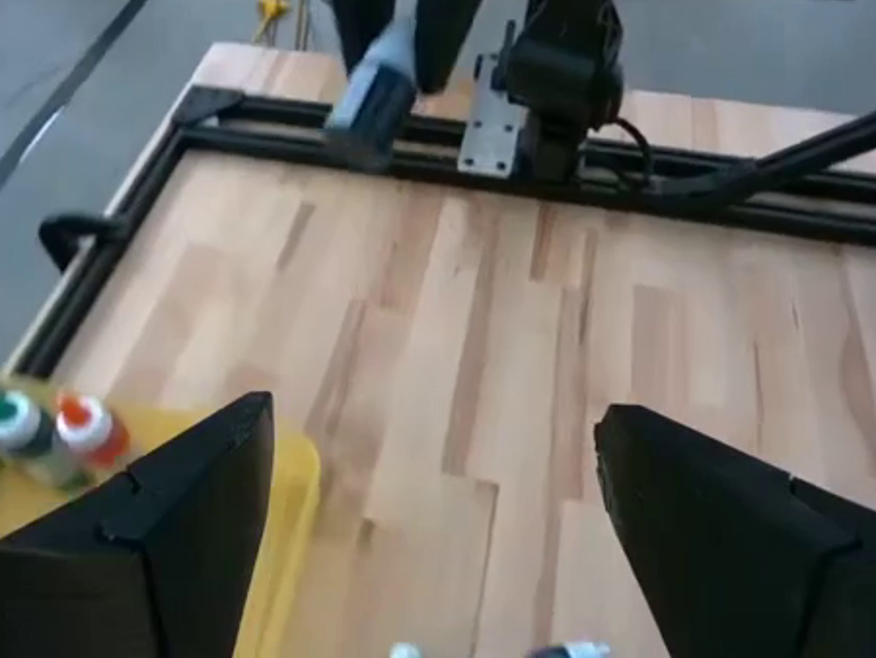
The off-center distance of the small bottle at pixel (92, 431) from the gripper centerline is 184 millimetres left.
The gripper's remaining advance to be level with the small bottle at pixel (92, 431) is 228 millimetres.
